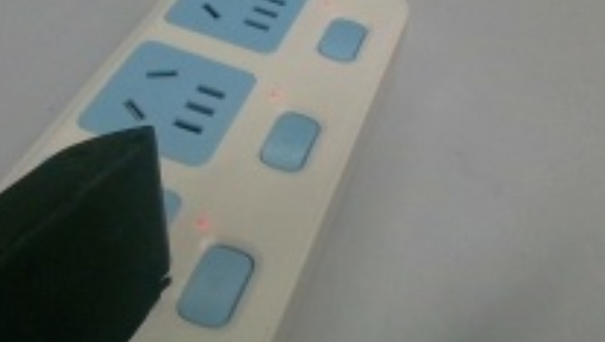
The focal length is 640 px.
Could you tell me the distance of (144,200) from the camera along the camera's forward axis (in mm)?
85

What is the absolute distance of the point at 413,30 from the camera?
0.238 meters

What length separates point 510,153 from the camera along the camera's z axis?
207 mm

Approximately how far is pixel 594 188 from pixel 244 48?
0.122 m

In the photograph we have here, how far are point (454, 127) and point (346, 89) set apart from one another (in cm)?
5.1

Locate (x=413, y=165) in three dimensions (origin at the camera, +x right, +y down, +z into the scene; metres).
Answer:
(0.036, -0.002, 0.203)

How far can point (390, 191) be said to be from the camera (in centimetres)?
19.7

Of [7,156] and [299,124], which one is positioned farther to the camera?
[7,156]

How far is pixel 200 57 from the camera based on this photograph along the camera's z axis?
0.183 meters

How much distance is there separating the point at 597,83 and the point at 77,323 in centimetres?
21.1

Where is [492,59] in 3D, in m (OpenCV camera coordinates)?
(0.072, -0.042, 0.231)

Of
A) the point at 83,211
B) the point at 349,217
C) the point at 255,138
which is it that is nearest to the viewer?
the point at 83,211

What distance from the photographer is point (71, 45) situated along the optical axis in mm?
223

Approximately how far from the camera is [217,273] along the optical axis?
0.495ft

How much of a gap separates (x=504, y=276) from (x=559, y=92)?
8.2 cm

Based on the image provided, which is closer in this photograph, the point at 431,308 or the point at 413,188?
the point at 431,308

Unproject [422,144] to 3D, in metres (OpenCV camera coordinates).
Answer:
(0.040, -0.009, 0.208)

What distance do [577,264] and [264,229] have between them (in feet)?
0.316

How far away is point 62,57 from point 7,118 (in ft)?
0.091

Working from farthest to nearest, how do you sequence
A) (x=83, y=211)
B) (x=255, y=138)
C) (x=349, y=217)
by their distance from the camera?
(x=349, y=217) → (x=255, y=138) → (x=83, y=211)

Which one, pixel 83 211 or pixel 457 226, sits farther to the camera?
pixel 457 226

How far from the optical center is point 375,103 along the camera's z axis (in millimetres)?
186

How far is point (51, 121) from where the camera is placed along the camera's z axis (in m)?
0.205
